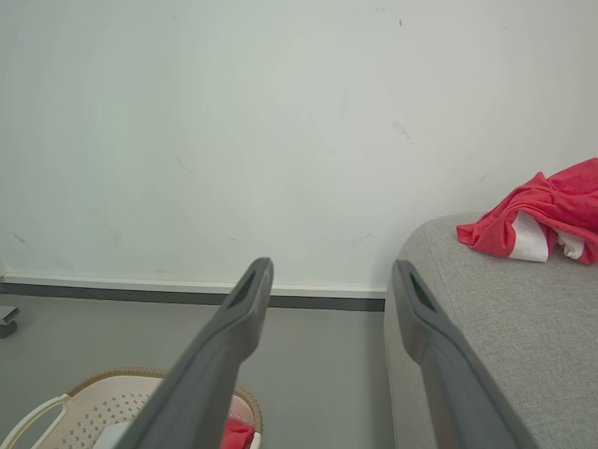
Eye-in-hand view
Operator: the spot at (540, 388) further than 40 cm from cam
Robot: no
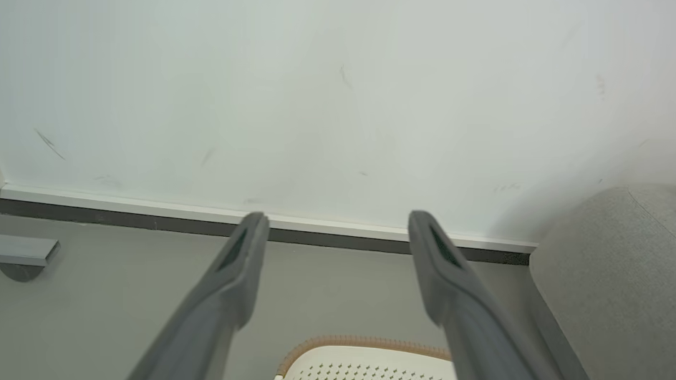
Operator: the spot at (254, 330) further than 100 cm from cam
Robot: no
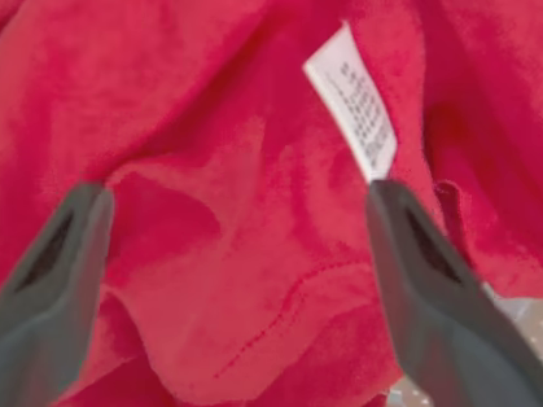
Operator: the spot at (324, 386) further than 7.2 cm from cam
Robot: yes
